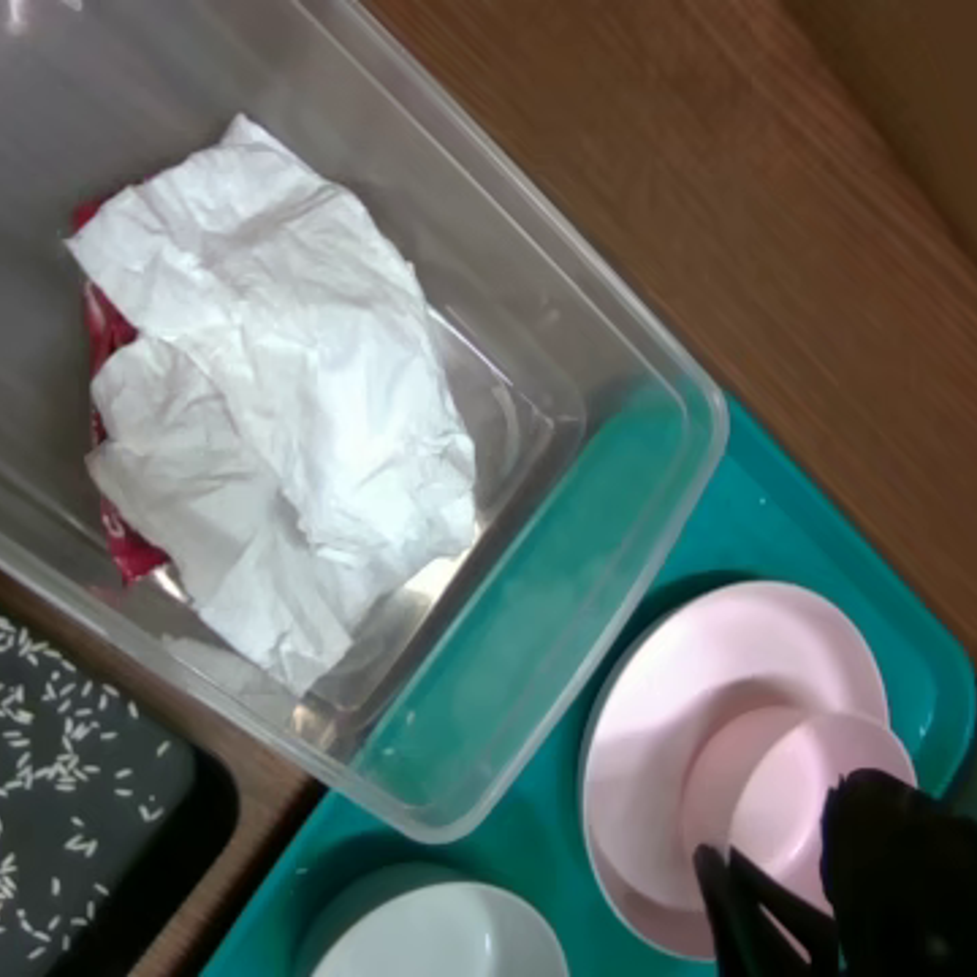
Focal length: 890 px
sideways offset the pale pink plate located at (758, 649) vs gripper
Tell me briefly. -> Just about 17.6 centimetres right.
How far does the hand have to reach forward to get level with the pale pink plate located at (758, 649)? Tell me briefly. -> About 29.2 centimetres, forward only.
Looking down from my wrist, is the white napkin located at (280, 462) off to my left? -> Yes.
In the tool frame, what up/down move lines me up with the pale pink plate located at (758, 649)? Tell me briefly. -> It's 19.4 centimetres down.
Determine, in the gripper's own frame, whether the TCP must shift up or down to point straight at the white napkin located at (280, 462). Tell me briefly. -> Move down.
